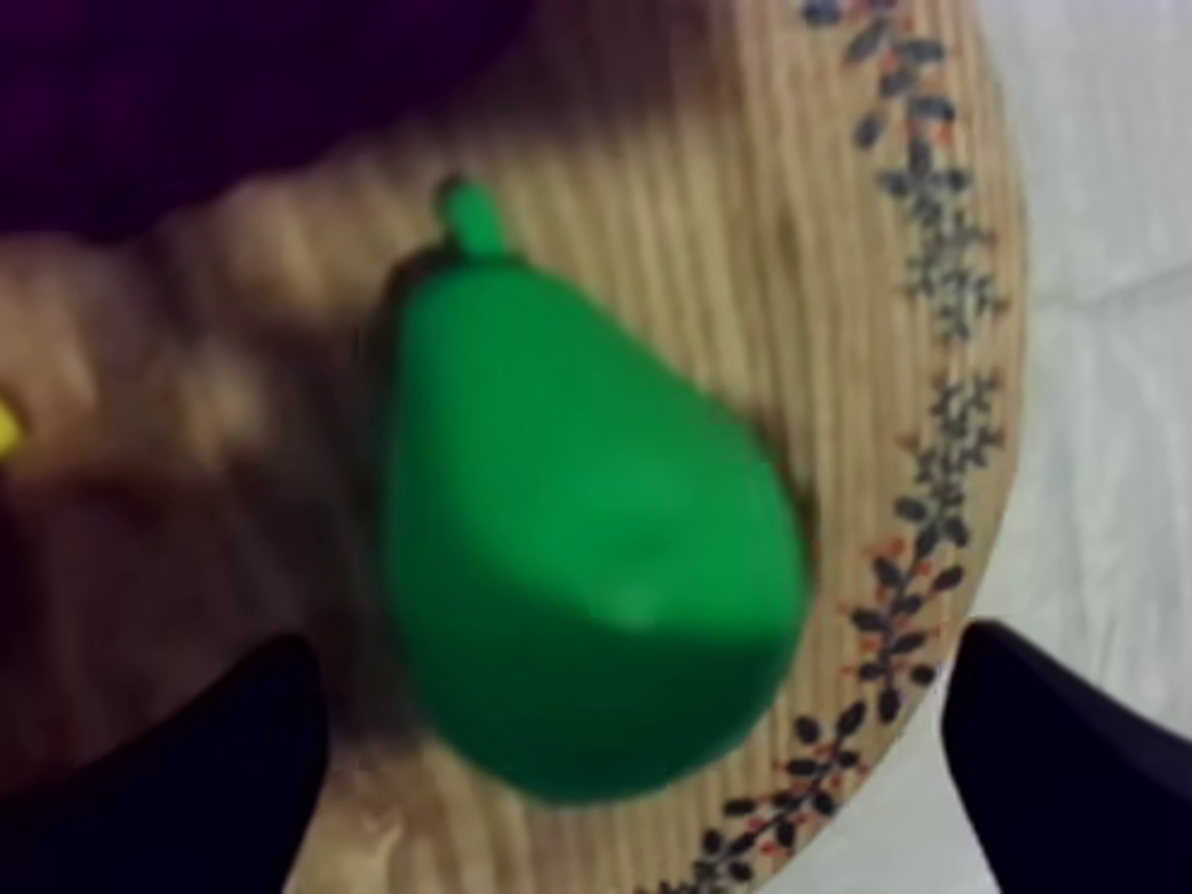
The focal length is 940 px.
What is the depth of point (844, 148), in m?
0.171
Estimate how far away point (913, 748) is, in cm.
23.2
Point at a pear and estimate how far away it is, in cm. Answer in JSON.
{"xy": [591, 562], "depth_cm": 12.3}
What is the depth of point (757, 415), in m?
0.182
